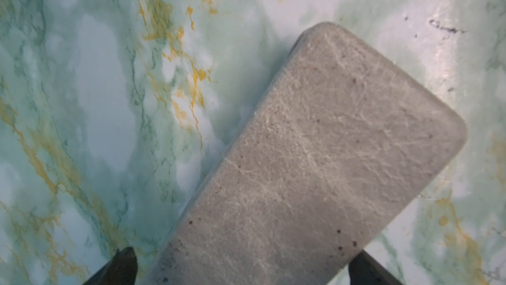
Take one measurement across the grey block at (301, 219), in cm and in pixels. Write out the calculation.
Physical span ≈ 6.3 cm
Edge pixels: (223, 158), (351, 258)
Span in pixels = sqrt((351 - 223)^2 + (258 - 158)^2) = 162 px
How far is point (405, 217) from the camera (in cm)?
11.2
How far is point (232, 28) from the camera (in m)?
0.109
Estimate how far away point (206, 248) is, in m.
0.096
